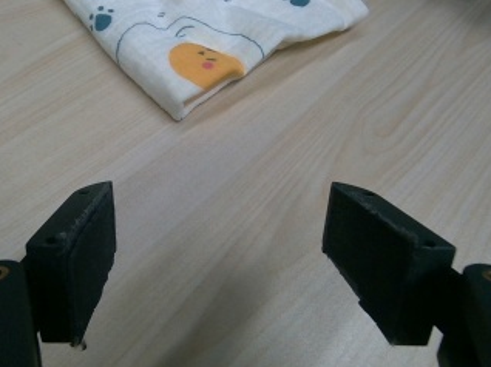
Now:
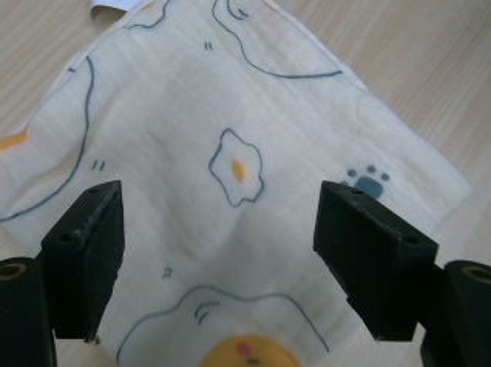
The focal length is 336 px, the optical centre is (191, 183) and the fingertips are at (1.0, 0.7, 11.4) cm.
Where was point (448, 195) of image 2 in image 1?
[350, 6]
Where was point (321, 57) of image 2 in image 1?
out of view
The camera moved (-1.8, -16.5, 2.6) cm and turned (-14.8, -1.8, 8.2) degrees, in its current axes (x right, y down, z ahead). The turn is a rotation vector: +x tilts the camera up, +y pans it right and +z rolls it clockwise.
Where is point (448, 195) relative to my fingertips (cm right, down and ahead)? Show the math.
Match in image 1: (350, 6)
Lens distortion: small
Without the rotation = (350, 6) rotated by (14.8, 1.8, -8.2) degrees = (359, -159)
Disparity in y = -159 - 195 = -354 px
Pixels from centre = -159 - 183 = -342 px
Depth = (focal length * move down - pixels from centre * move ahead) / disparity = (336 * (-16.5) - (-342) * 2.6) / (-354) = (-5544 - (-889.2)) / (-354) = -4654.8 / (-354) = 13.1 cm
Right of the camera = (x - centre x) * depth / focal length = (448 - 191) * 13.1 / 336 = 10.0 cm
Down from the camera = (y - centre y) * depth / focal length = (195 - 183) * 13.1 / 336 = 0.5 cm
Offset = (right, down, depth) - fingertips = (10.0, 0.5, 13.1) - (1.0, 0.7, 11.4) = (9.0, -0.2, 1.7) cm
If I closed now, would that point be between the fingertips? no
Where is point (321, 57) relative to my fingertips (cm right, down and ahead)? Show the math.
Match in image 1: out of view, so can't triangulate
Depth ≈ 15.0 cm
Right of the camera = (x - centre x) * depth / focal length = (321 - 191) * 15.0 / 336 = 5.8 cm
Down from the camera = (y - centre y) * depth / focal length = (57 - 183) * 15.0 / 336 = -5.6 cm
Offset = (right, down, depth) - fingertips = (5.8, -5.6, 15.0) - (1.0, 0.7, 11.4) = (4.8, -6.3, 3.6) cm
If I closed now, would that point be between the fingertips? no
